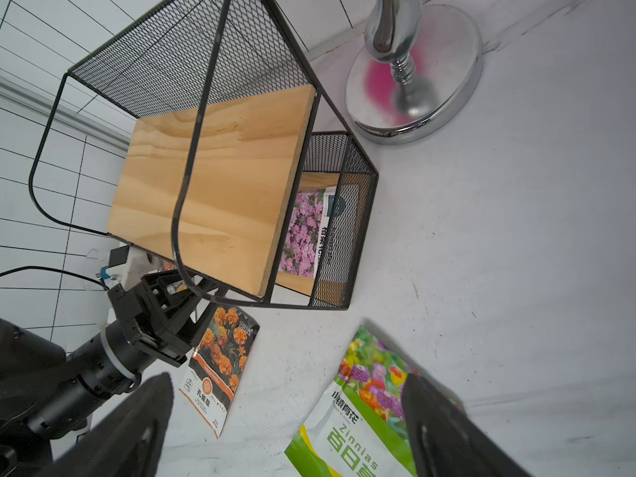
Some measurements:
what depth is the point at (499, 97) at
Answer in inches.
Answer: Measured from the camera, the point at (499, 97) is 11.5 in away.
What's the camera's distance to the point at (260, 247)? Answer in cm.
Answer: From the viewpoint of this photo, the point at (260, 247) is 19.2 cm away.
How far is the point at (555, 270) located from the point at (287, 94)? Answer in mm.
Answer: Between the point at (555, 270) and the point at (287, 94), the distance is 262 mm.
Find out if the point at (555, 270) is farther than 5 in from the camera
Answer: yep
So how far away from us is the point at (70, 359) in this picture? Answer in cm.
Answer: The z-distance from the camera to the point at (70, 359) is 22.0 cm.
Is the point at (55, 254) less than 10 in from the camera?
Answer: nope
